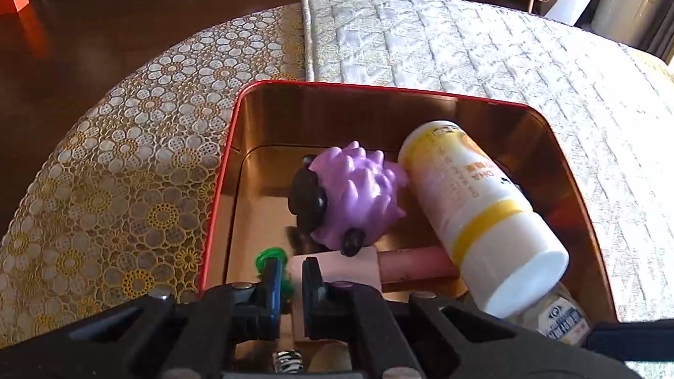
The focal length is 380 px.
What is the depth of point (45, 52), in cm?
118.0
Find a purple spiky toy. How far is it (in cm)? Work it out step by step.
Location: (341, 198)
Endpoints: (301, 168), (394, 222)
Apparent size = sqrt((394 - 301)**2 + (222 - 168)**2) = 108 px
True size ~ 5.1 cm
Distance = focal length * true size / apparent size = 380 * 5.1 / 108 = 17.9 cm
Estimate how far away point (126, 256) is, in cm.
20.4
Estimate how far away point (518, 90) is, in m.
0.300
